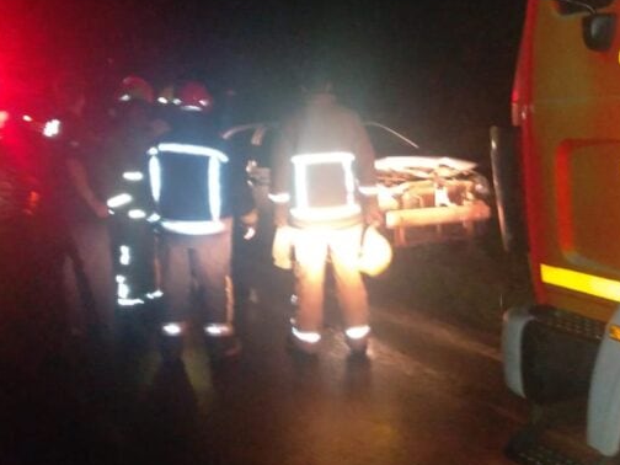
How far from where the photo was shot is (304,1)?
89.0ft

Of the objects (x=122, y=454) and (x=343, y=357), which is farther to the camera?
(x=343, y=357)

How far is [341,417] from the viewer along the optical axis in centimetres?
590

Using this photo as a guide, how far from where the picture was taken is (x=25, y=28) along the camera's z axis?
45647 millimetres

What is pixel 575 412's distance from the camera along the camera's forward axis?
3642 mm

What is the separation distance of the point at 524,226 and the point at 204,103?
3469mm

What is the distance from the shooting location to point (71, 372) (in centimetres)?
685

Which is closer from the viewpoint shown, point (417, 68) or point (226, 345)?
point (226, 345)

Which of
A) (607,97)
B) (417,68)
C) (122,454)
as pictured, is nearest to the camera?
(607,97)

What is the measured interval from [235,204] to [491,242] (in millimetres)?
3917

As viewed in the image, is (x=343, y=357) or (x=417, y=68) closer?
(x=343, y=357)

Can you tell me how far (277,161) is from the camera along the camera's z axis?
6.80 m

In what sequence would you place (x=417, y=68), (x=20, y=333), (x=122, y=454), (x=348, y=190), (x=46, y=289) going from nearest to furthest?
1. (x=122, y=454)
2. (x=348, y=190)
3. (x=20, y=333)
4. (x=46, y=289)
5. (x=417, y=68)

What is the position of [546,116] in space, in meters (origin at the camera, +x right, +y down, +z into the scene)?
(0.80, -0.39, 3.50)

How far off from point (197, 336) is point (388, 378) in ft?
5.71

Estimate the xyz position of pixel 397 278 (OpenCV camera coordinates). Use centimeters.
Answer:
(82, 43, 969)

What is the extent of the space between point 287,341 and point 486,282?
6.82ft

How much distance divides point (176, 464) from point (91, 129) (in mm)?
3393

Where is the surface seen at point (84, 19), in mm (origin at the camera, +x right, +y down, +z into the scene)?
(-8055, -7632, 37439)

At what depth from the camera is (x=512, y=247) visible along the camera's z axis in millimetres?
3739

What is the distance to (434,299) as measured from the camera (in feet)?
29.4

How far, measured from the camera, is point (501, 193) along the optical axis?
3.73 m

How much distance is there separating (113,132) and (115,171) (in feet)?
1.09
